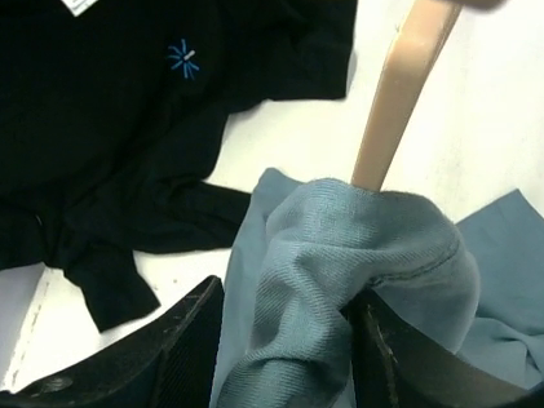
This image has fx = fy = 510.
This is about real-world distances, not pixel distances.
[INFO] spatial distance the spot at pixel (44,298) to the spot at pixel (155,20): 15 inches
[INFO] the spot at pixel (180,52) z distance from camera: 24 inches
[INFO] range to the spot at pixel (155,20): 22 inches
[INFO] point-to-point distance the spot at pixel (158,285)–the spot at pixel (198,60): 11 inches
